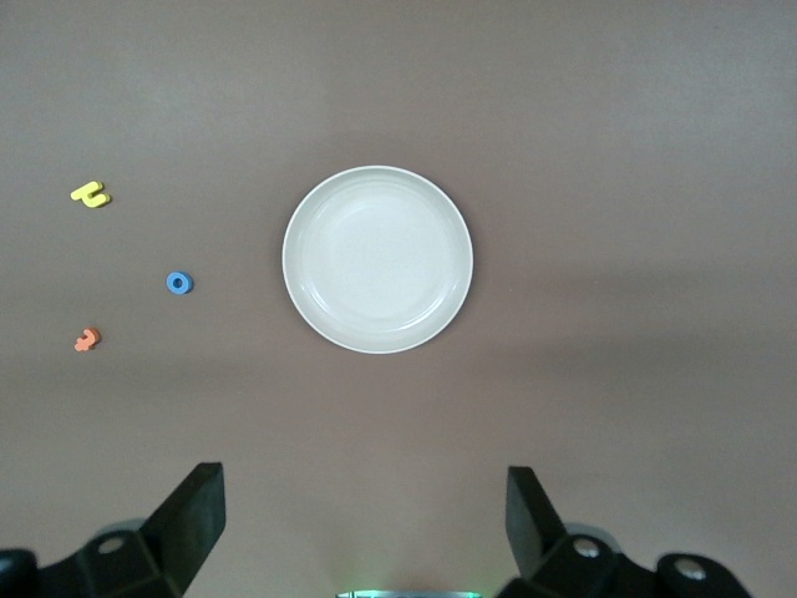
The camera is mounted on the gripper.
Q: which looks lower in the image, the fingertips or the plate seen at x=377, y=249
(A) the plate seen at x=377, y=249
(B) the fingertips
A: (B) the fingertips
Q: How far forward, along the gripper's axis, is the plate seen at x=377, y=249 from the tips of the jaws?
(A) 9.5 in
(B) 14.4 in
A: (B) 14.4 in
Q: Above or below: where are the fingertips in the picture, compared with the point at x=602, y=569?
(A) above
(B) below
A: (A) above
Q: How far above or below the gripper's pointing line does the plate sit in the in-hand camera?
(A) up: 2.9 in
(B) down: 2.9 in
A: (A) up: 2.9 in
